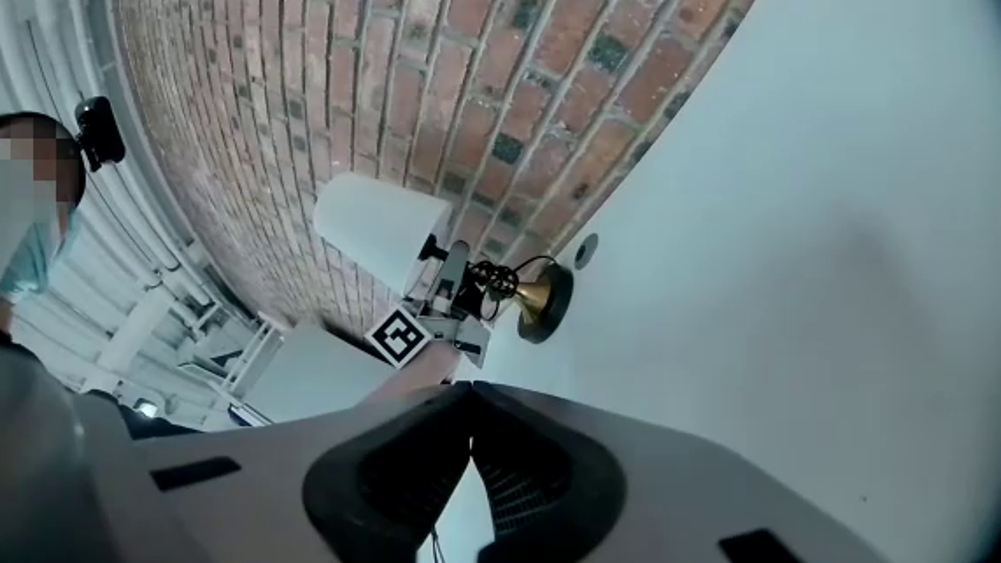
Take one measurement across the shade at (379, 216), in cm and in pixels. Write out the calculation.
True span ≈ 12.0 cm
Edges: (354, 260), (397, 185)
Apparent span = √((397 − 354)² + (260 − 185)²) = 86 px
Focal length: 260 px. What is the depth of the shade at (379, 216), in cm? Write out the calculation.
Depth = focal length × true span ÷ apparent span = 260 × 12.0 ÷ 86 = 36.3 cm
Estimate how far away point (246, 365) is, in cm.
140.2
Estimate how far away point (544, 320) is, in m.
0.382
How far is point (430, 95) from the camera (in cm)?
35.5
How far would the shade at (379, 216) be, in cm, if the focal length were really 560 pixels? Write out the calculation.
Depth = focal length × true span ÷ apparent span = 560 × 12.0 ÷ 86 = 78.1 cm
